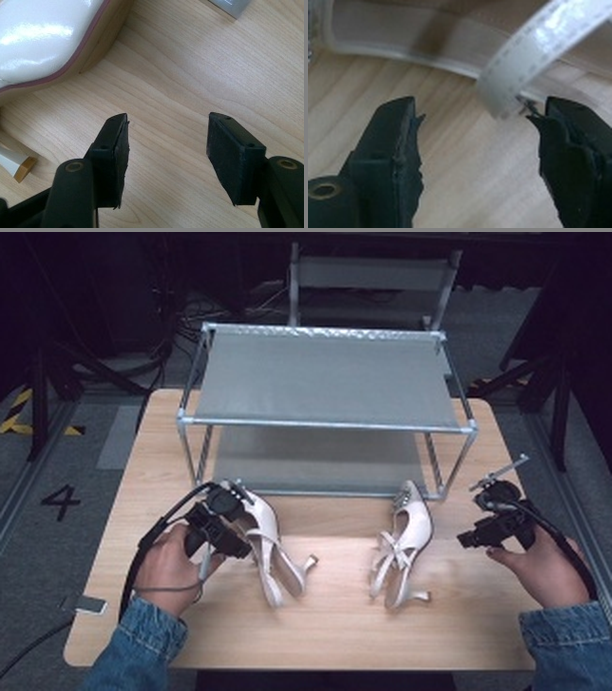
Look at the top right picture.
<question>If I'm looking through this camera, how far away is the spot at pixel (324,9) in millimetres? Answer in a sentence.</question>
<answer>It's roughly 88 millimeters from the lens.</answer>
<question>What's the range from the camera to the spot at pixel (444,167) in millimetres? Answer in a sentence.</question>
<answer>It's 154 millimeters away.</answer>
<question>the depth at the spot at pixel (498,95) in millimetres? Answer in a sentence.</question>
<answer>The camera is 96 millimeters from the spot at pixel (498,95).</answer>
<question>i need the depth for the spot at pixel (498,126)
In millimetres, please. Answer in a sentence.</question>
<answer>The camera is 156 millimeters from the spot at pixel (498,126).</answer>
<question>distance camera the spot at pixel (463,70)
In millimetres, please. Answer in a sentence.</question>
<answer>The spot at pixel (463,70) sits about 154 millimeters away.</answer>
<question>What is the distance between the camera and the spot at pixel (345,211) in millimetres? Tell me briefly.</question>
<answer>Around 69 millimeters.</answer>
<question>I need to know if the spot at pixel (338,5) is closer than 200 millimeters to the camera.</question>
<answer>yes</answer>
